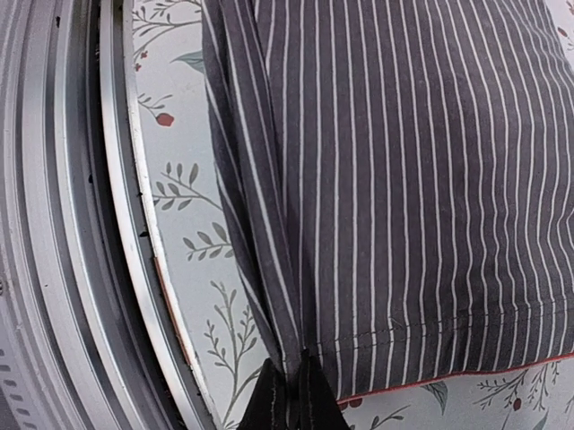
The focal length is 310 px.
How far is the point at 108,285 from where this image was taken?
12.9 cm

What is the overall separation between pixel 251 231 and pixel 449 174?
0.075m

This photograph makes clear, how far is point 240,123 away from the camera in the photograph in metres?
0.098

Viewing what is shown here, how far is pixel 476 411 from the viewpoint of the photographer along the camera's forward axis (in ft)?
0.343

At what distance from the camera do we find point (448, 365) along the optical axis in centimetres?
10.1

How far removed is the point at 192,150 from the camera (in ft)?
0.384

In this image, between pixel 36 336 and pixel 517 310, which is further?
pixel 36 336

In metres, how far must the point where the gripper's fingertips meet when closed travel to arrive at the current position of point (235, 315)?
0.033

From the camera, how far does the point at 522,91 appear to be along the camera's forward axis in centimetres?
10.2

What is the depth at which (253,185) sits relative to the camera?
0.095 metres

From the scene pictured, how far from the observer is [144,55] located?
0.396 feet

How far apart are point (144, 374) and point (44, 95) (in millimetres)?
162

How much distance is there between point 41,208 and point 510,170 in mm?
219

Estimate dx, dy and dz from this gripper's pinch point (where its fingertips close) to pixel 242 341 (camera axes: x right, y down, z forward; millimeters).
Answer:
(-20, -1, 20)

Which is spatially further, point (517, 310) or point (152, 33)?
point (152, 33)

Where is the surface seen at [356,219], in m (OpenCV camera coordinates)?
(0.023, 0.002, 0.103)

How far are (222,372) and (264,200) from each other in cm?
7.5

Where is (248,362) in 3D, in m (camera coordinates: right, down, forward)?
(-0.016, 0.060, 0.113)

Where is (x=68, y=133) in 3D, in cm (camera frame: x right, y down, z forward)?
(-11.2, -4.0, 12.4)

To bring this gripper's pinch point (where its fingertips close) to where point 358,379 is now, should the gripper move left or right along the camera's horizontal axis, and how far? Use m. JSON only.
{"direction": "right", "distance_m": 0.025}

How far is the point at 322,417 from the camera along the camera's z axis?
0.197ft

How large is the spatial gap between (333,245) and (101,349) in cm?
11.9

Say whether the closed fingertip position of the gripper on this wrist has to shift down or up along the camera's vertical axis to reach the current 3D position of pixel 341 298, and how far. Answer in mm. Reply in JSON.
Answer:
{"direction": "up", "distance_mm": 23}

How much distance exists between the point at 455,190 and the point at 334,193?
47mm
